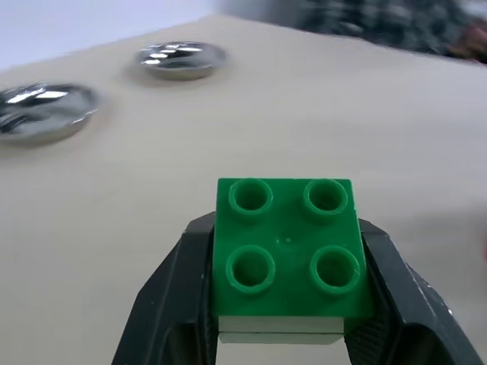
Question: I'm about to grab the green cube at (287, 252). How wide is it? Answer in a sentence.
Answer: That'd be about 3.3 cm.

